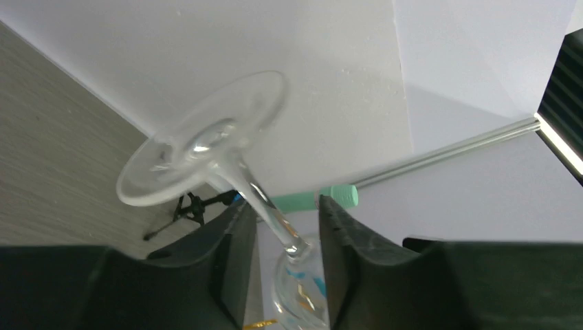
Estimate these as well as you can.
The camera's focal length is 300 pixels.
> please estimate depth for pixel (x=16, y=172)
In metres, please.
0.395 m.
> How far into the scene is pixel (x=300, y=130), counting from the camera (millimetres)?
774 mm.
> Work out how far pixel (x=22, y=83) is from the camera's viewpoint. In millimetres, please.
446 mm.
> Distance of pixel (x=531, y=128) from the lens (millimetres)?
868 mm.
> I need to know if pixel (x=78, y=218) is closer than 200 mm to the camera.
No.
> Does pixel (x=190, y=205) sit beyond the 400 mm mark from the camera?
Yes.
